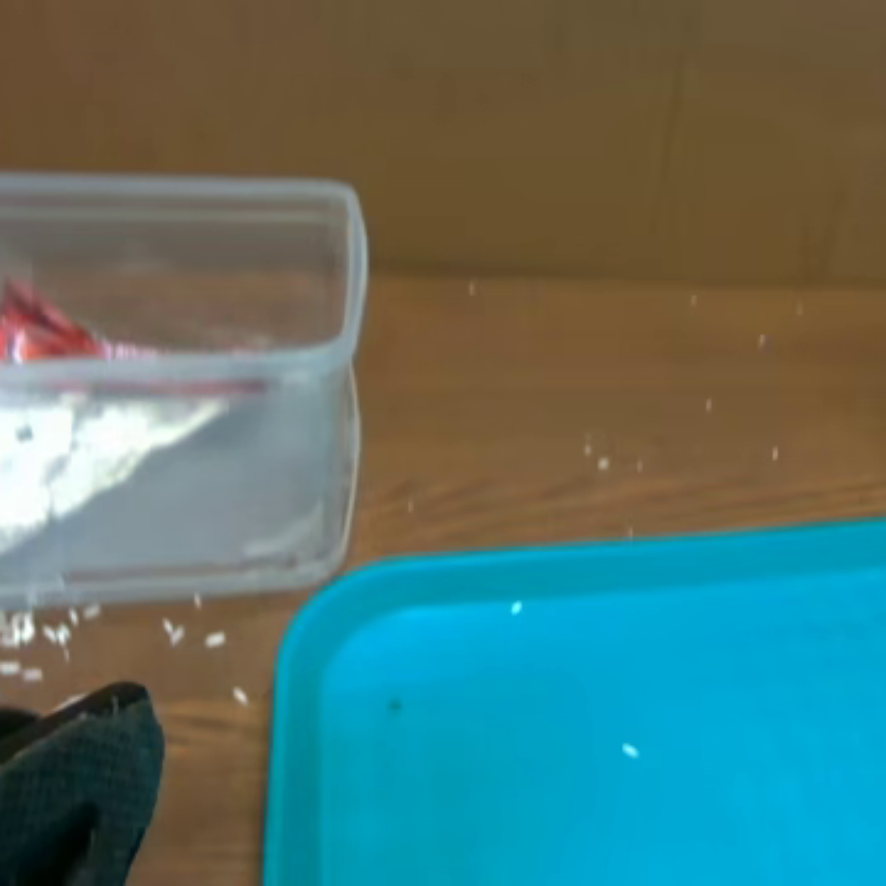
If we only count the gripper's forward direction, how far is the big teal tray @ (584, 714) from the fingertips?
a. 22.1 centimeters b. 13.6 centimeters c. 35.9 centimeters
b
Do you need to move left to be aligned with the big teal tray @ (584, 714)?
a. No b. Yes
a
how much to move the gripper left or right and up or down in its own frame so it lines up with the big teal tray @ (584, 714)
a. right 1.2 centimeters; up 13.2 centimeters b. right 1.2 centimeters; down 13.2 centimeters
b
